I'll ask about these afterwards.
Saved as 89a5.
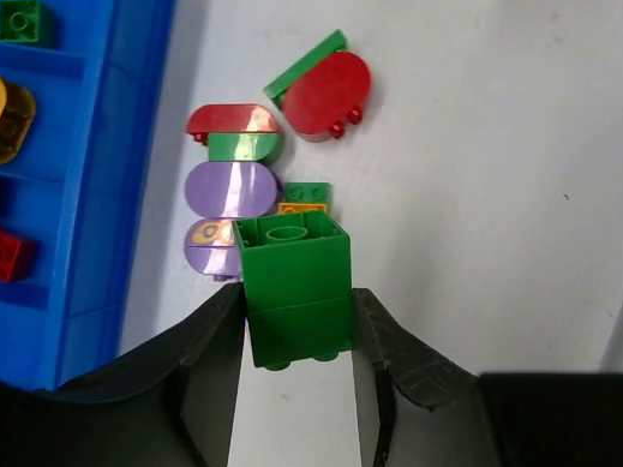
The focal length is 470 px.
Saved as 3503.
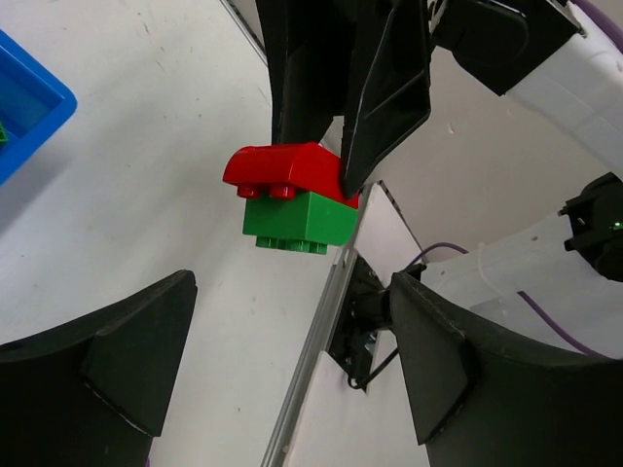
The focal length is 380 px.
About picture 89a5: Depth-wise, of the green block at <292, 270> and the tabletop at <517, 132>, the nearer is the green block.
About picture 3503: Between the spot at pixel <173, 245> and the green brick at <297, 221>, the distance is 0.291 meters.
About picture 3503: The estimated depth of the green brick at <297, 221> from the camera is 0.142 meters.
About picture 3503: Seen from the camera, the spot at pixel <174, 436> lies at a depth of 0.353 meters.
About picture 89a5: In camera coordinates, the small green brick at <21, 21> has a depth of 0.348 meters.
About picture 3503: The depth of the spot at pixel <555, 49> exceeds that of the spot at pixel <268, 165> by 0.098 meters.
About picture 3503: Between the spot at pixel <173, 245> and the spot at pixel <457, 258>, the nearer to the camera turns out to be the spot at pixel <173, 245>.
